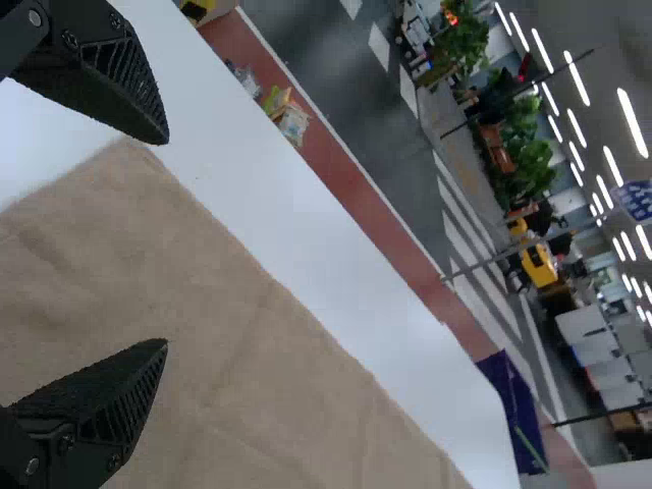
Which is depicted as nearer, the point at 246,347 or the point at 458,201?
the point at 246,347

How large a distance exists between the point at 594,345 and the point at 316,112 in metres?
7.44

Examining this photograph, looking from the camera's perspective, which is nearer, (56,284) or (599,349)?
(56,284)

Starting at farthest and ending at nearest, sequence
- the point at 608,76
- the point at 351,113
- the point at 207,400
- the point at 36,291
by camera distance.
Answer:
1. the point at 608,76
2. the point at 351,113
3. the point at 207,400
4. the point at 36,291

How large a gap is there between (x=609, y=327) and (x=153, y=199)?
356.64 inches

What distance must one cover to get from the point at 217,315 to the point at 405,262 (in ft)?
9.77

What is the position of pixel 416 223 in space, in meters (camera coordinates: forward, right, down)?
(3.965, 0.899, -0.168)

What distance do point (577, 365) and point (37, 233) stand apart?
9.52 m

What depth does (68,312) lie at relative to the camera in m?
0.26

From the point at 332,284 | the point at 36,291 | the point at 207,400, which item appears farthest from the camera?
the point at 332,284

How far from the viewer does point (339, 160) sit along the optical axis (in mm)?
3043

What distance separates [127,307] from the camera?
295 millimetres

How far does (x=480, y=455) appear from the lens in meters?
0.68

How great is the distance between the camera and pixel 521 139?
11.13 meters

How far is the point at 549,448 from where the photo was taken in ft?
14.21

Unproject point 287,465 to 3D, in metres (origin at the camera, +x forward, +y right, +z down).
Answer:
(0.347, -0.033, 0.196)

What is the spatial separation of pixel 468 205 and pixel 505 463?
21.427ft

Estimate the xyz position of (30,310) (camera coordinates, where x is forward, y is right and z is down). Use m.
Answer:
(0.241, -0.180, 0.042)

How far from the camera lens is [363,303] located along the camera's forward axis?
1.925ft

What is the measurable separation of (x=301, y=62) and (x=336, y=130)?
2.119ft

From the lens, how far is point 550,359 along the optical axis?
699.9 cm

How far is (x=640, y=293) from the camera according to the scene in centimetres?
826.0

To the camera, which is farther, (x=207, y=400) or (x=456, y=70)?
(x=456, y=70)
